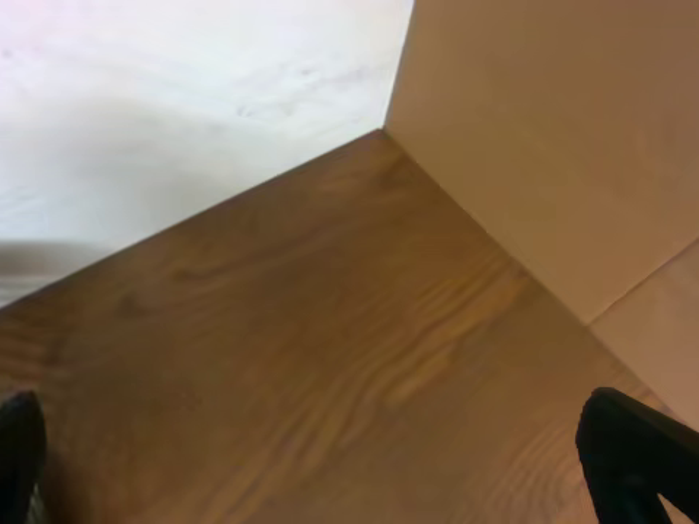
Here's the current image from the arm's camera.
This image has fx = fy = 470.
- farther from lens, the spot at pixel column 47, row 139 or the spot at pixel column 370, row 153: The spot at pixel column 370, row 153
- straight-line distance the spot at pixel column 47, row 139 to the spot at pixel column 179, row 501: 14.7 inches
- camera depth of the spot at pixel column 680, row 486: 3.0 inches
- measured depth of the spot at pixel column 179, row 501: 18.0 inches
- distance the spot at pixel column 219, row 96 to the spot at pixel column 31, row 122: 7.4 inches
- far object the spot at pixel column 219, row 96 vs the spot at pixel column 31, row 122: The spot at pixel column 219, row 96
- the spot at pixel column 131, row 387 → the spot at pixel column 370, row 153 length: 18.6 inches
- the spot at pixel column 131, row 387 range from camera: 20.0 inches
